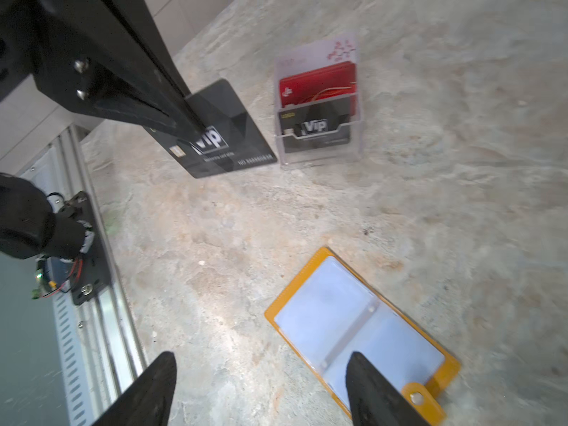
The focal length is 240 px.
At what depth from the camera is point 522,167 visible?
0.919 feet

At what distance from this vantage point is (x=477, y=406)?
0.217 meters

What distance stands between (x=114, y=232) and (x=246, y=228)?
245 millimetres

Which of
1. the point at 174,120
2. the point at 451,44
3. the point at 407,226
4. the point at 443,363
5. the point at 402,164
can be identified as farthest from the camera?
the point at 451,44

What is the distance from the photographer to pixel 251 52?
1.468ft

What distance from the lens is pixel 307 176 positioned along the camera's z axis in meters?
0.332

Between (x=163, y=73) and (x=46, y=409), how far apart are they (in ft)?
1.539

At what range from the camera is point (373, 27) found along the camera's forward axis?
0.395 metres

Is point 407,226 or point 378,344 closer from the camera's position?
point 378,344

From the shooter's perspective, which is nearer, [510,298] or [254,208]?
[510,298]

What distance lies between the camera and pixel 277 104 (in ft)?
1.048

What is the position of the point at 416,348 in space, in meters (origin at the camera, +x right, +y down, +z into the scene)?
(0.123, 0.120, 0.234)

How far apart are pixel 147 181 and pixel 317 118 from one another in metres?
0.301

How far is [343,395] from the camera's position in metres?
0.231

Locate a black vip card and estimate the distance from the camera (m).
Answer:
(222,147), 0.152 m

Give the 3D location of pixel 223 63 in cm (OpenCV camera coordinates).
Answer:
(-11.8, -26.0, 45.6)

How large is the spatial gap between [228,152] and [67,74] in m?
0.086

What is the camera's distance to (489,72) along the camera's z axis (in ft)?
1.071
